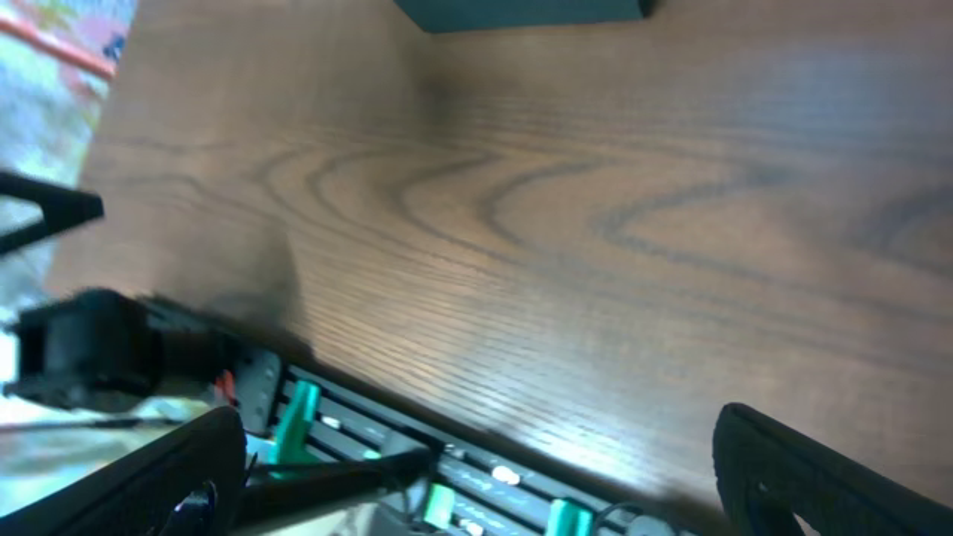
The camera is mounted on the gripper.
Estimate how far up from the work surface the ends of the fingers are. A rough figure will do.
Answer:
Around 0.23 m.
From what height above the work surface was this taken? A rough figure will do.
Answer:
Around 0.31 m.
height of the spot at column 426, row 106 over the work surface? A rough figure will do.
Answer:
Around 0.00 m.
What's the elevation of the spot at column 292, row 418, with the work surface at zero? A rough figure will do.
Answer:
Around 0.03 m.
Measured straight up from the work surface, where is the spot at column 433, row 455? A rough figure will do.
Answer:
Around 0.02 m.
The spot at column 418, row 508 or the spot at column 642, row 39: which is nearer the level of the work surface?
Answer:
The spot at column 642, row 39.
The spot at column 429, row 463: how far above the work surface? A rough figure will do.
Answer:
Around 0.02 m.
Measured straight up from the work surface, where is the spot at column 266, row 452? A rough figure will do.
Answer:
Around 0.03 m.
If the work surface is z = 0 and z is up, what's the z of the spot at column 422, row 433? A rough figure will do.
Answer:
Around 0.02 m.
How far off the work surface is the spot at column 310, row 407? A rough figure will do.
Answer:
Around 0.02 m.
